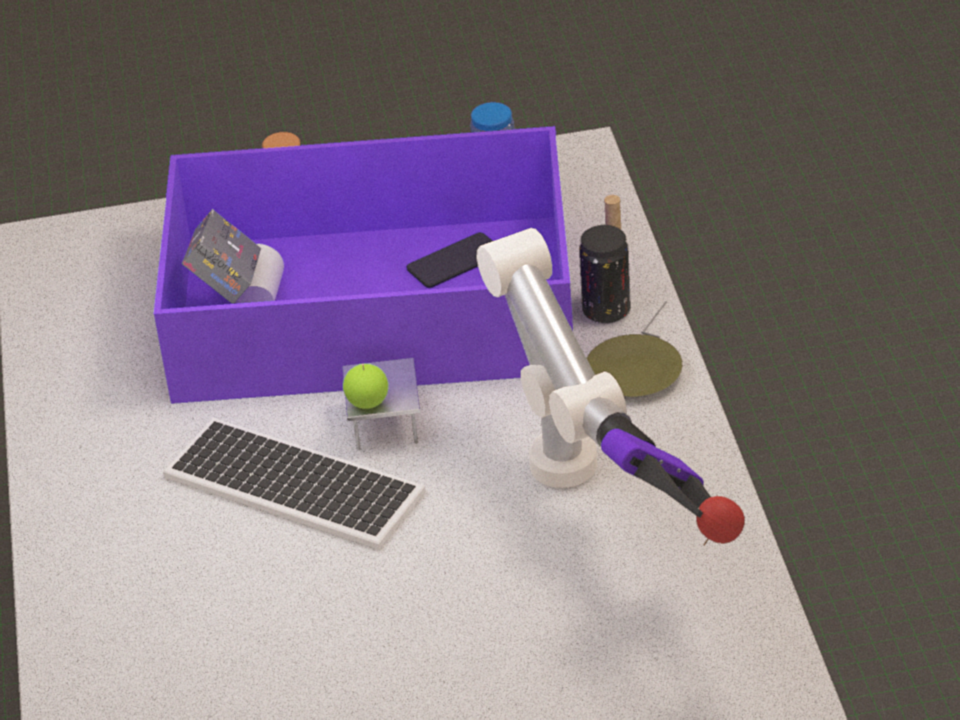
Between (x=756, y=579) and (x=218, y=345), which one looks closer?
(x=756, y=579)

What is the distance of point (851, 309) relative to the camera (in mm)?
4974

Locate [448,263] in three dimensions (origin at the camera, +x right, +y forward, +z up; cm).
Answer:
(-4.9, 394.5, 15.0)

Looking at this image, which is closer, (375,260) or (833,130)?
(375,260)

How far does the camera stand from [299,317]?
3649 mm

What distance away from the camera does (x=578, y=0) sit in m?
5.938

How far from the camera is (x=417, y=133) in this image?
5554mm

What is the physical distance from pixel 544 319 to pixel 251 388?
543 millimetres

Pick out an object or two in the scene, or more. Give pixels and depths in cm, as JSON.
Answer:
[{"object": "phone", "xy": [448, 261], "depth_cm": 394.9}, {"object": "jar", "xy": [604, 274], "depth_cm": 375.3}]

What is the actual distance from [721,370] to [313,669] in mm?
1739

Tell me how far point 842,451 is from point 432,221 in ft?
3.425

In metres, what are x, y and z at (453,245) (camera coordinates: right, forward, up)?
(-0.042, 3.980, 0.180)

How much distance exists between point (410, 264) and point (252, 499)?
570 mm

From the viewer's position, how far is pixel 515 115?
558.2 cm

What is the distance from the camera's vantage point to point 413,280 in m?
3.931

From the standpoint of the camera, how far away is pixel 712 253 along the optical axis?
202.57 inches

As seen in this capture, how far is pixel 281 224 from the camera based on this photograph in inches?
158.46

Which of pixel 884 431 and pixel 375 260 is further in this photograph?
pixel 884 431
